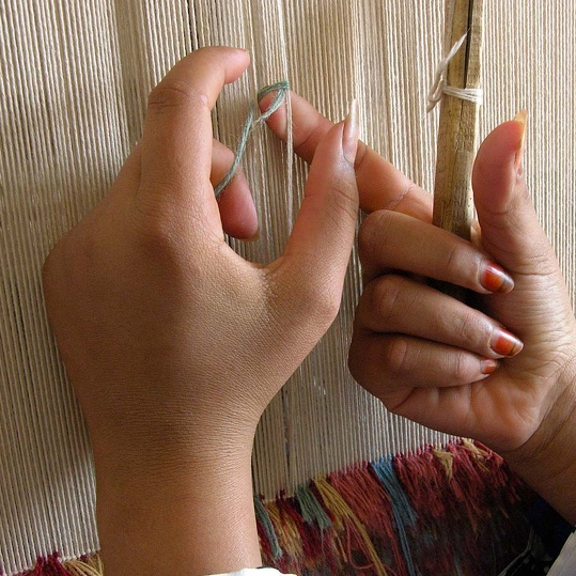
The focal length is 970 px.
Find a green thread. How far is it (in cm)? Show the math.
Location: (252, 124)
Endpoints: (215, 196), (283, 80)
Size in the image = √((283 − 215)² + (196 − 80)²) = 134 px
Real size ≈ 4.6 cm
Distance = focal length × real size / size in the image = 970 × 4.6 / 134 = 33.3 cm
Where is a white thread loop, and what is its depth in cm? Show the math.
Location: (445, 87)
Endpoints: (430, 111), (462, 35)
Size in the image = √((462 − 430)² + (111 − 35)²) = 82 px
Real size ≈ 2.7 cm
Distance = focal length × real size / size in the image = 970 × 2.7 / 82 = 31.9 cm
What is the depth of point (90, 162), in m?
0.323
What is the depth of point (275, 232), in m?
0.347
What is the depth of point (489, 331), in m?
0.324
